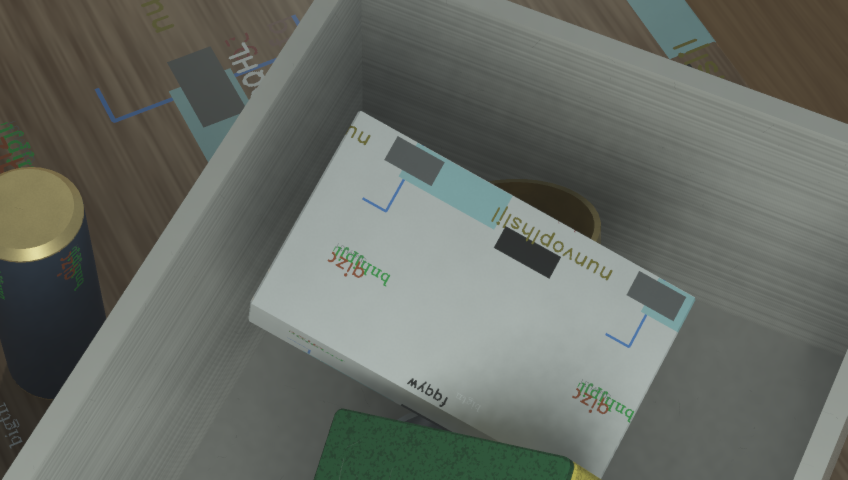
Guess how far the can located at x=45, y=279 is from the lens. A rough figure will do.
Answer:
The camera sees the can located at x=45, y=279 at a depth of 99 cm.
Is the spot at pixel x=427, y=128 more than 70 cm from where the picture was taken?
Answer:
yep
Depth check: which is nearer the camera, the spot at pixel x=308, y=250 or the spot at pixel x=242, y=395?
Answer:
Between the spot at pixel x=242, y=395 and the spot at pixel x=308, y=250, the nearer to the camera turns out to be the spot at pixel x=308, y=250.
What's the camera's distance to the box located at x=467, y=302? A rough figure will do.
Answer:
The photo places the box located at x=467, y=302 at a depth of 91 cm.
